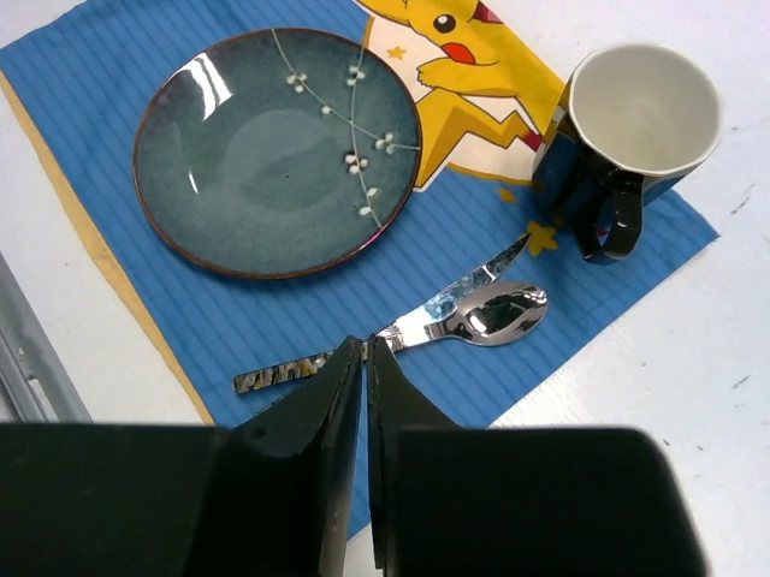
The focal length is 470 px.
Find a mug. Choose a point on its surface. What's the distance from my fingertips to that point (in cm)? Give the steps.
Where the fingertips would meet: pixel (365, 348), depth ≈ 14.9 cm
Mug: pixel (638, 119), depth ≈ 26.6 cm
Forward = object depth - fingertip depth = 26.6 - 14.9 = 11.7 cm
Right of the fingertips ≈ 15.1 cm
Down from the fingertips ≈ -11.7 cm
Distance = sqrt(forward^2 + right^2 + down^2) = sqrt(11.7^2 + 15.1^2 + (-11.7)^2) = 22.4 cm
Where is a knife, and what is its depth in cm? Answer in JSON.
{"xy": [442, 303], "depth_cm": 33.3}
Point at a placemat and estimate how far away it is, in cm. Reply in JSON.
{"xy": [84, 75], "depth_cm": 39.4}
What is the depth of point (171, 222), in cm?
33.4
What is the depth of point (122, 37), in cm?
40.4
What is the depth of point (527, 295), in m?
0.314
